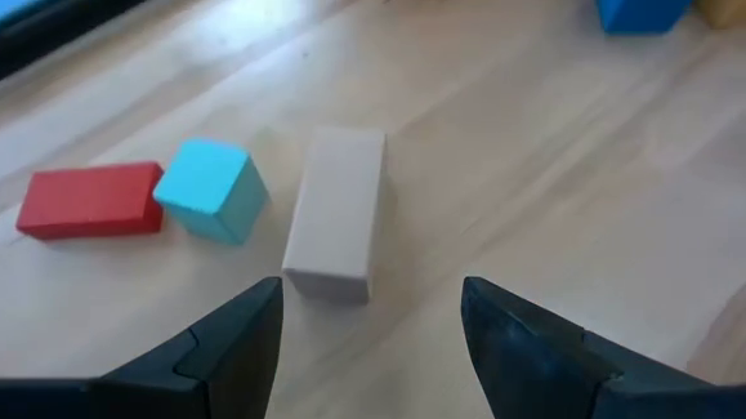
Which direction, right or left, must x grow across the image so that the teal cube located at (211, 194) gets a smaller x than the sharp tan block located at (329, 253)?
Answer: right
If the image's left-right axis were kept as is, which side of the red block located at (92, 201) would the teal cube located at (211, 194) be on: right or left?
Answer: right
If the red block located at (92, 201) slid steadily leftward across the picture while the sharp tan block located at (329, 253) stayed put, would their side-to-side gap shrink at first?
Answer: no
